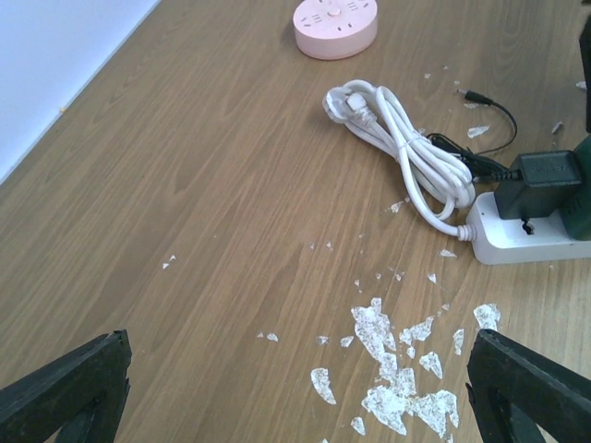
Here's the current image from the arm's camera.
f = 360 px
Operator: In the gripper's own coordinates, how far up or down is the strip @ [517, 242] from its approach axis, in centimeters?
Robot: 5.1 centimeters down
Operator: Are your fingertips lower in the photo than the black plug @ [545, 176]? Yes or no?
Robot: Yes
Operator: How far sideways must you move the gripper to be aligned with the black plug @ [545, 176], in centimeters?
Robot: 15.8 centimeters to the right
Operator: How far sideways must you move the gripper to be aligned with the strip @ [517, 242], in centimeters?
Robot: 16.0 centimeters to the right
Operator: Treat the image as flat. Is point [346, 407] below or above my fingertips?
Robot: Below
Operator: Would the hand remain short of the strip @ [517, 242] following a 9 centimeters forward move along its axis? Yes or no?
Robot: Yes
